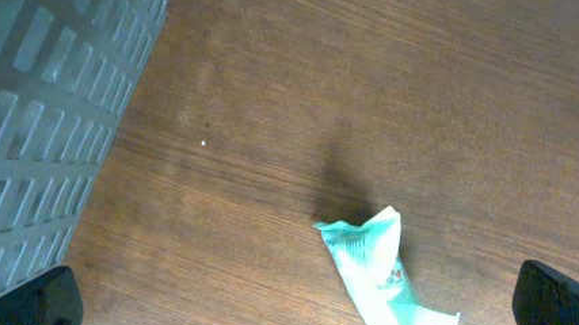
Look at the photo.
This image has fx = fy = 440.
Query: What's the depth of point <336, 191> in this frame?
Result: 14.4 inches
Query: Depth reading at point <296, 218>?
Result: 14.3 inches
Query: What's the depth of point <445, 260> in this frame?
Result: 14.4 inches
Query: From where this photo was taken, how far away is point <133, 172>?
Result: 14.3 inches
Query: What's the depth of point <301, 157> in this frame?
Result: 14.5 inches
